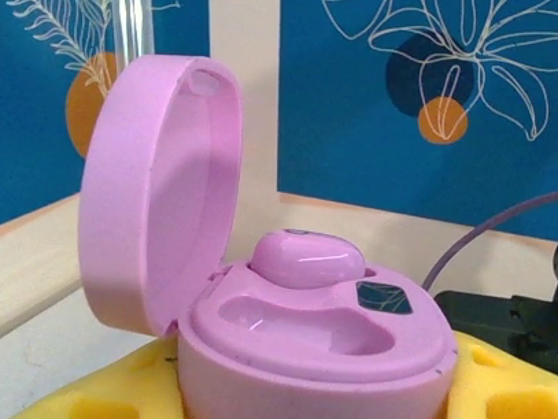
The camera is separated from the open pink charging case at 310,369 by 69 millimetres.
Comparing the spot at pixel 6,260 with the spot at pixel 466,411, the nearer to the camera is the spot at pixel 466,411.
In this image, the depth of the spot at pixel 313,360 is roughly 70 millimetres.
Between the spot at pixel 106,160 and the spot at pixel 418,208, the greater distance from the camera belongs to the spot at pixel 418,208.
In the real scene, the spot at pixel 6,260 and the spot at pixel 26,60 are separated by 251 millimetres, point to point.
